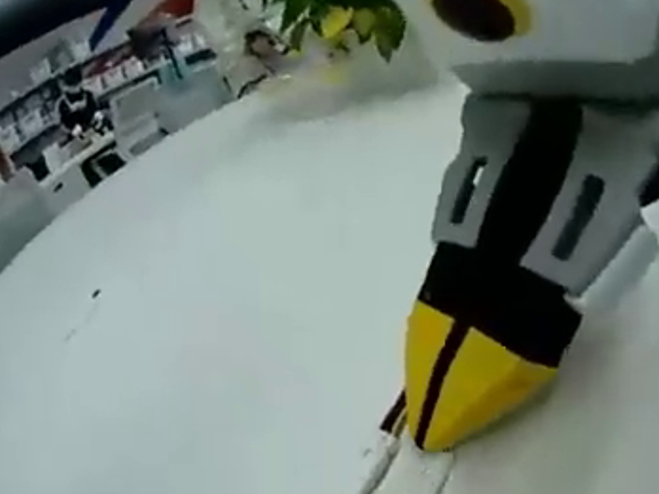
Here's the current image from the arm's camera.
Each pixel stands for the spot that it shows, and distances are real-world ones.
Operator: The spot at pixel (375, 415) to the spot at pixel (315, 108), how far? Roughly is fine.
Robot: 62 cm
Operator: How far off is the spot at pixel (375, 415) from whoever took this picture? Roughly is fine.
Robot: 15 cm
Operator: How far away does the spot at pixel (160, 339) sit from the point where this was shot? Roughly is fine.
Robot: 24 cm
